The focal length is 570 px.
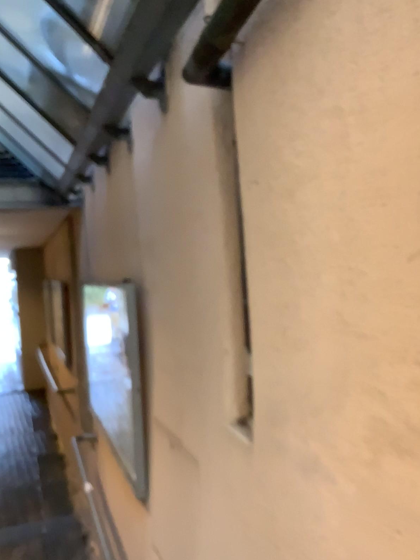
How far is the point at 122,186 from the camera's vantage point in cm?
267

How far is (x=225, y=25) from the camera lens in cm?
106

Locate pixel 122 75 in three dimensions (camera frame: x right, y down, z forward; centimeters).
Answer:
(-27, -64, 181)

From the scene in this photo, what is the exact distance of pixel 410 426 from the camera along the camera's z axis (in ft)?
2.39

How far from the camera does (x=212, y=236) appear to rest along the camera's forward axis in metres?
1.50

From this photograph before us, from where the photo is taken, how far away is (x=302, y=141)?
3.19 ft

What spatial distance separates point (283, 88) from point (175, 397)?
121cm

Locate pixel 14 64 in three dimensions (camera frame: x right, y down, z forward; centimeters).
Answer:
(-84, -93, 251)

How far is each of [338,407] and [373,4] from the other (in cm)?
59

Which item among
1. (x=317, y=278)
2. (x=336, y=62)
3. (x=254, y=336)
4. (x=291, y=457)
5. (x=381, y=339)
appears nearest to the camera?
(x=381, y=339)

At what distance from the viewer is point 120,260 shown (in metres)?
2.83

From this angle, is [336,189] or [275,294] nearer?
[336,189]

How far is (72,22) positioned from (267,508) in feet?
4.89

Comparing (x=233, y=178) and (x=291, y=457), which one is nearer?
(x=291, y=457)

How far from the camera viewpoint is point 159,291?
6.98ft

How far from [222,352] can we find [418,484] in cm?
80

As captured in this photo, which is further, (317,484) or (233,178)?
(233,178)

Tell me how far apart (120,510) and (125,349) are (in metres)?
1.05

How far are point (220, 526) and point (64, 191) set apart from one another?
10.6 feet

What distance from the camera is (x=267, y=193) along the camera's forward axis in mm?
1123

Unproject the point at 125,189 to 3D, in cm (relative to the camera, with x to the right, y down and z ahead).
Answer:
(-38, -41, 261)

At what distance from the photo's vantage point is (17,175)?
4641mm

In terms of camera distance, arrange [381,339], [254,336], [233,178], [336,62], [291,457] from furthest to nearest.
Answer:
[233,178], [254,336], [291,457], [336,62], [381,339]
